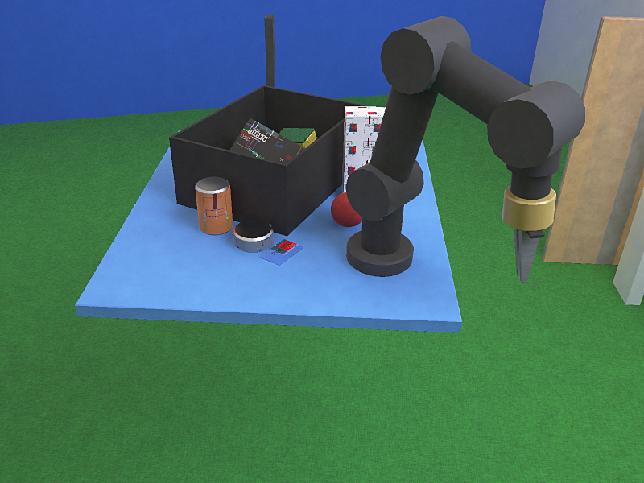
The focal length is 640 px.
[request] For this image, determine the depth of the card near (x=281, y=252). Round it.
[reply] 1.3m
[request] For this image, determine the depth of the can near (x=253, y=236). Round it.
[reply] 1.3m
[request] For this image, determine the depth of the spot at pixel (x=592, y=116). Round it.
[reply] 2.5m
[request] For this image, determine the depth of the spot at pixel (x=387, y=261). Round it.
[reply] 1.3m
